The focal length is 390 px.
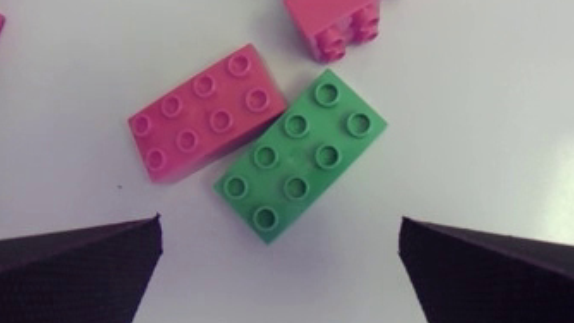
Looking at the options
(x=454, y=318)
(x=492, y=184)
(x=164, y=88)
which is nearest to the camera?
(x=454, y=318)

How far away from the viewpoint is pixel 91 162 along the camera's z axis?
0.595 feet

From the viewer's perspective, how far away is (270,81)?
5.75 inches

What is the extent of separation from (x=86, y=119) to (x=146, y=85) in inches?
1.57

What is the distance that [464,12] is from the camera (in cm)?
15.1

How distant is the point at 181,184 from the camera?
0.171m

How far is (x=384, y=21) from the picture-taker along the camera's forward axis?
158 millimetres

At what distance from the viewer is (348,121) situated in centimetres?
13.7

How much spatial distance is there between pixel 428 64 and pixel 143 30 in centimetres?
13.7

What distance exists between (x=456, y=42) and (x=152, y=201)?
15.4 centimetres

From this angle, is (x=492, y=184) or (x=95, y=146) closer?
(x=492, y=184)

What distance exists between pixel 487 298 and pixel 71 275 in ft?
0.275

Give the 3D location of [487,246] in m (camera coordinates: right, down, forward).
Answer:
(0.041, 0.018, 0.073)

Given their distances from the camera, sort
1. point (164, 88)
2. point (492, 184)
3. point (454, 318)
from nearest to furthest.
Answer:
1. point (454, 318)
2. point (492, 184)
3. point (164, 88)

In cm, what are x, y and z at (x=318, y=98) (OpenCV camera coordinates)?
(1.1, -2.2, 13.9)

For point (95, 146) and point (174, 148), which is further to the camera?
point (95, 146)

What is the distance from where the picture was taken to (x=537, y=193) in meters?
0.142

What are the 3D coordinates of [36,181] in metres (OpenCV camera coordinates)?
(-0.140, 0.014, 0.189)

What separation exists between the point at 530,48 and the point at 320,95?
0.325 ft

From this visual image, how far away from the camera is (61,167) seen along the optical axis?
18.5 centimetres

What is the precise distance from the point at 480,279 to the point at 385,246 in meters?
0.081

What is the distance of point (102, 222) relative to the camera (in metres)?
0.178

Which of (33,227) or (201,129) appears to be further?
(33,227)
